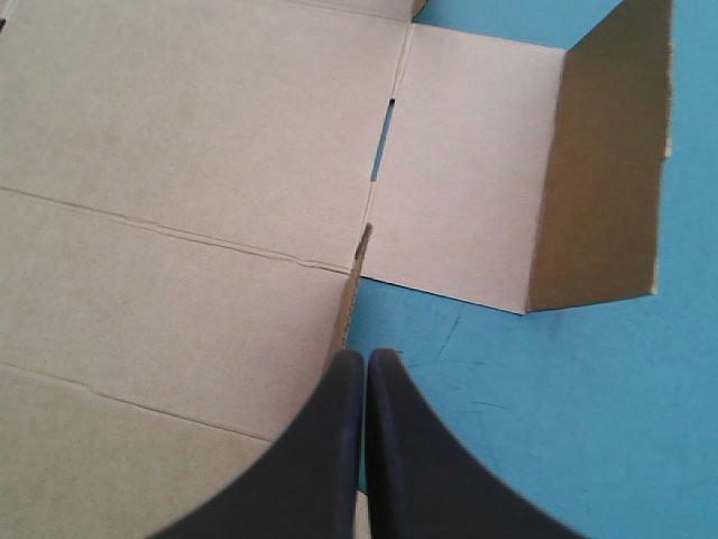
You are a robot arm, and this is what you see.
From the camera's point of view, which is nearer: the point at x=463, y=294 or the point at x=649, y=144?
The point at x=649, y=144, I think.
Find the distance between the side panel at x=467, y=170 and the camera. Roughly is fine.
Around 35 centimeters.
Distance of the point at x=126, y=334 from the lens? Roughly is fine.
32 centimeters, roughly.
